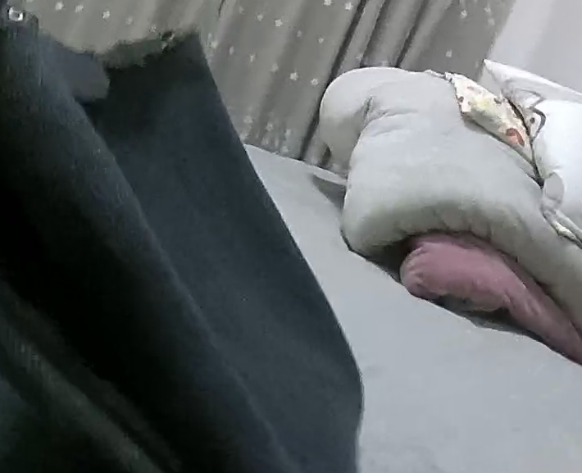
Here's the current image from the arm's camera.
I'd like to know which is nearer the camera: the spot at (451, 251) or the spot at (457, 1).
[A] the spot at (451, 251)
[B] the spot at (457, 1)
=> A
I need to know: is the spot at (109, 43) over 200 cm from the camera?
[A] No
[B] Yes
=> B
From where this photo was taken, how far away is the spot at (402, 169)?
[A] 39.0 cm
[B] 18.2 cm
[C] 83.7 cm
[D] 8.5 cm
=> C
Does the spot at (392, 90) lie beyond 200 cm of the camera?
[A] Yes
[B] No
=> B
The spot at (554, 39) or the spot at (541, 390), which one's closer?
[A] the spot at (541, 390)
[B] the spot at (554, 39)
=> A
